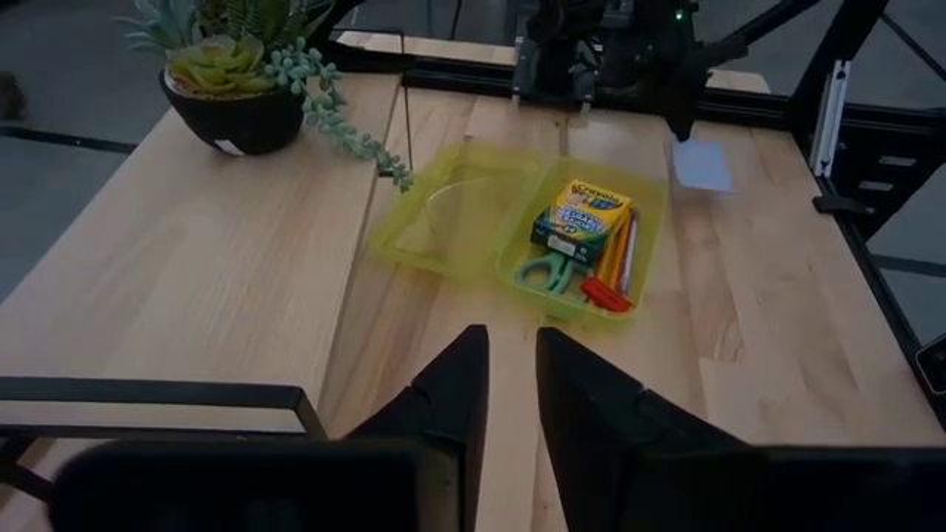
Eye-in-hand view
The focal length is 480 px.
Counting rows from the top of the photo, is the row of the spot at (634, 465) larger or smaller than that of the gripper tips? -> Larger.
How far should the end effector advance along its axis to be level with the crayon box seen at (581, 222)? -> Approximately 39.7 centimetres.
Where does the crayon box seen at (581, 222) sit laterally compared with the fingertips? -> Right: 10.0 centimetres.
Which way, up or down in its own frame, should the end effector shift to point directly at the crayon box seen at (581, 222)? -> Down.
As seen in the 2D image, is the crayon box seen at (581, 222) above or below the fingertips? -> Above.
